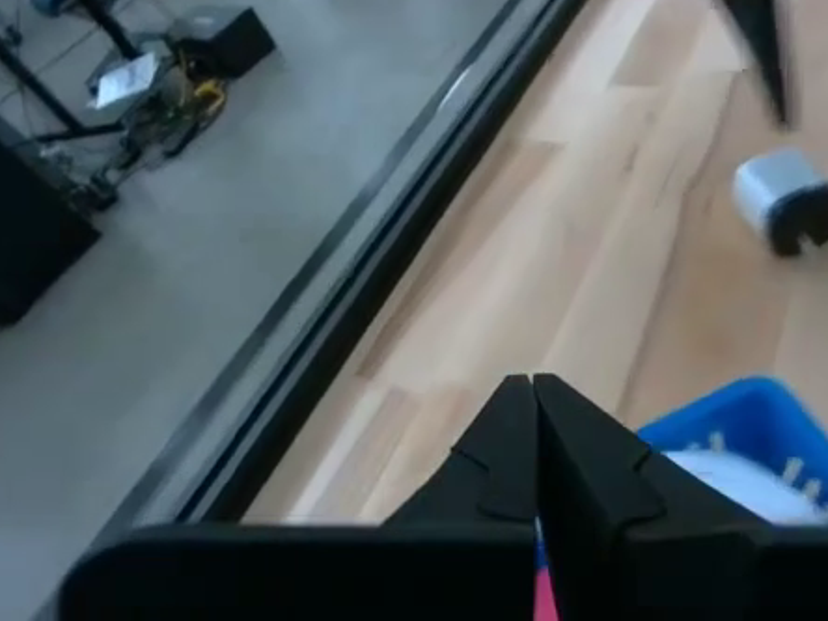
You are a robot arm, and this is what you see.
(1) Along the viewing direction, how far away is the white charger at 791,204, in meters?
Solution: 0.229 m
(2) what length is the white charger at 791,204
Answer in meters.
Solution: 0.044 m
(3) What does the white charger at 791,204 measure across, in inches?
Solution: 1.2 in
